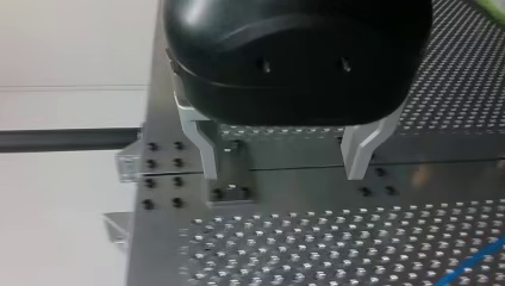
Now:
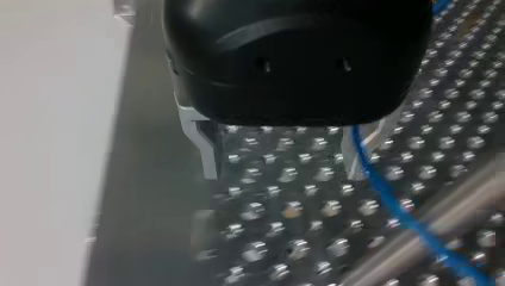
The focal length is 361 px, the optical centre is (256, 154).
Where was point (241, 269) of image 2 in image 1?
out of view
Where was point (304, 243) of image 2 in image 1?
out of view
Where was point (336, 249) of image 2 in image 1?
out of view
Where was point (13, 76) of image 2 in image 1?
out of view
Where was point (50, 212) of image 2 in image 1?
out of view
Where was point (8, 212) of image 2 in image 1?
out of view
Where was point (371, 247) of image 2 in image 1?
out of view
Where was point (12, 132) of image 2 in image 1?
out of view
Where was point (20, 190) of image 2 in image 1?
out of view
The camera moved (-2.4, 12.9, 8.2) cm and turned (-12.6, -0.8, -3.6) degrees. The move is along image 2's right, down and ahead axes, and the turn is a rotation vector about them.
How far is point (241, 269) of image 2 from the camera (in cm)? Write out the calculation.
In image 1: out of view, so can't triangulate
Depth: about 16.2 cm
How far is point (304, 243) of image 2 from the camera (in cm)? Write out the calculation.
In image 1: out of view, so can't triangulate
Depth: about 17.3 cm
